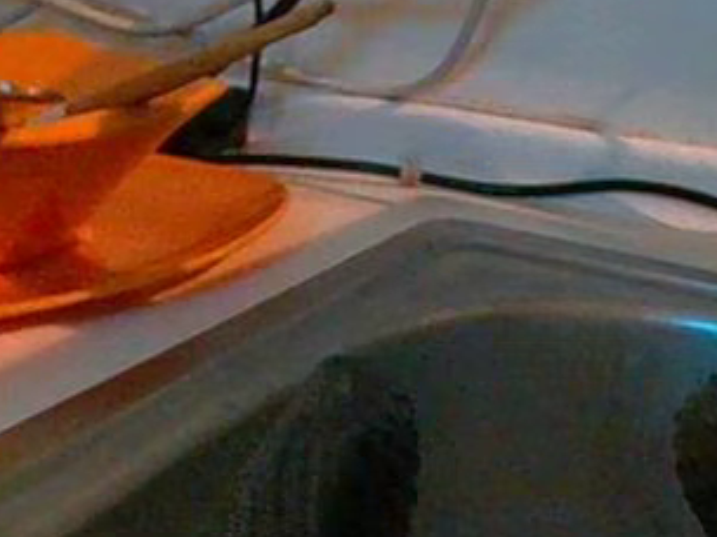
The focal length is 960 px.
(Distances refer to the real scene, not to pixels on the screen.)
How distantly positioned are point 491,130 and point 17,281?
0.733ft

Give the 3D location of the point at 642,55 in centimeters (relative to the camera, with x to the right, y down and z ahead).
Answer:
(12.3, -9.3, 40.4)

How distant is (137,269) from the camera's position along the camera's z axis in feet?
1.029

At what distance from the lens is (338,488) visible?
78mm

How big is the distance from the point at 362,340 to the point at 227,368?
0.155ft

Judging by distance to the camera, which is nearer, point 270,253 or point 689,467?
point 689,467

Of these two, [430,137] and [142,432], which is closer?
[142,432]

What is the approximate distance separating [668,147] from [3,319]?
27.3 cm

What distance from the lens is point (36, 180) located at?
282 millimetres

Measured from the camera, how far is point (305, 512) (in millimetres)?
74

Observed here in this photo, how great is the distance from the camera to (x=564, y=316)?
13.04 inches

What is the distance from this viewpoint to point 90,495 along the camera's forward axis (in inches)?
8.48

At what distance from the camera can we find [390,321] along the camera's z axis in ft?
1.028

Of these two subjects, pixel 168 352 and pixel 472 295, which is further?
pixel 472 295

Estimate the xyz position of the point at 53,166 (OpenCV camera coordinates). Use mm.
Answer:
(-84, -28, 281)

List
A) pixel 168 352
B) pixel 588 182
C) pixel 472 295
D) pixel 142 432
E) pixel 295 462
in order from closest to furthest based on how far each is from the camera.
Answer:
1. pixel 295 462
2. pixel 142 432
3. pixel 168 352
4. pixel 472 295
5. pixel 588 182

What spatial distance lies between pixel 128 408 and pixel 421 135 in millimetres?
252

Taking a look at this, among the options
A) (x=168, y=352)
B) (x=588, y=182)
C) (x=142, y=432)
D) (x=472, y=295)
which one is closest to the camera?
(x=142, y=432)

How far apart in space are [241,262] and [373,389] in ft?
0.853

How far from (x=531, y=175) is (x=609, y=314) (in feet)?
0.396

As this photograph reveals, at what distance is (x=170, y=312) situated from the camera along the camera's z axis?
1.009 feet

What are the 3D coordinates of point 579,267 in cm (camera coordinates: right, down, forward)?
(8.4, -0.1, 35.8)

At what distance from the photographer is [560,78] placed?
16.80 inches
